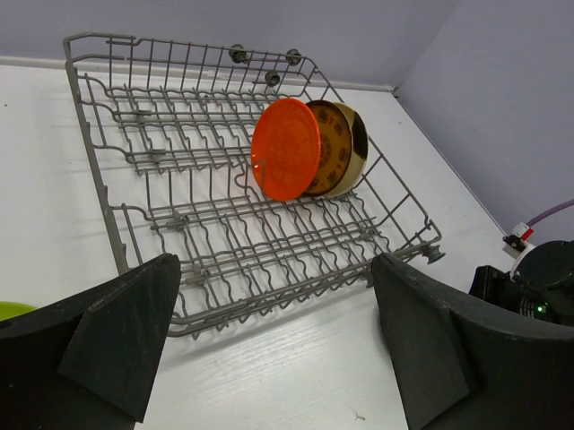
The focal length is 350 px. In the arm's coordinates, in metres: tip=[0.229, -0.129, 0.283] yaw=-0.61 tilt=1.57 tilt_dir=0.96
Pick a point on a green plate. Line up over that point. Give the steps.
Green plate: pixel (11, 309)
Spot straight below the gripper: (186, 397)
Offset right in the image: about -0.177 m
Offset up in the image: about 0.061 m
Image right, in the arm's axes = (cos(yaw), sin(yaw)) = (cos(-0.61), sin(-0.61)) = (0.820, -0.573)
Image up, in the arm's axes = (-sin(yaw), cos(yaw)) = (0.573, 0.820)
Move = offset right * image right + offset up * image up = -0.177 * (0.820, -0.573) + 0.061 * (0.573, 0.820) = (-0.110, 0.151) m
Target = tip + move = (0.229, -0.129) + (-0.110, 0.151) = (0.119, 0.022) m
Length of the move = sqrt((-0.110)^2 + 0.151^2) = 0.187 m
Lined up before moving (within 0.02 m)? 0.187 >= 0.02, so no
